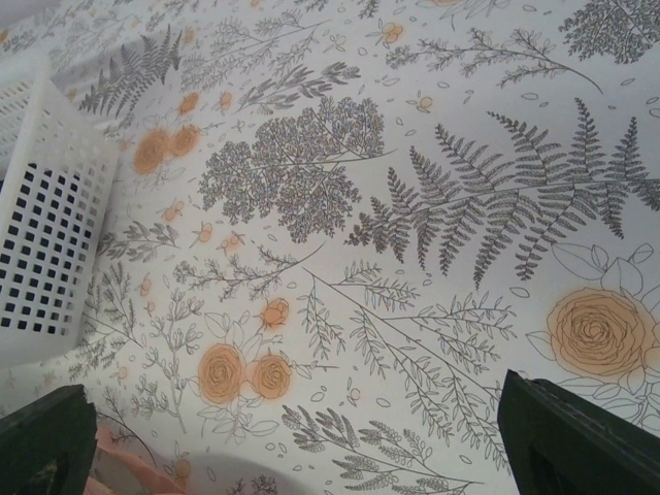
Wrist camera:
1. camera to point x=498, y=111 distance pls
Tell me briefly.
Somewhere near 10.1 inches.
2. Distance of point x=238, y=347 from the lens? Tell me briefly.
Close to 11.4 inches.
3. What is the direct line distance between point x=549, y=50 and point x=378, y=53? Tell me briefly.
Around 4.2 inches, point to point.
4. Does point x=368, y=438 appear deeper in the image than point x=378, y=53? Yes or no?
no
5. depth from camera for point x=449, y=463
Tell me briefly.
Depth: 8.5 inches.
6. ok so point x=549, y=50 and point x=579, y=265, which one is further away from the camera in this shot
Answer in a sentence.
It's point x=549, y=50.
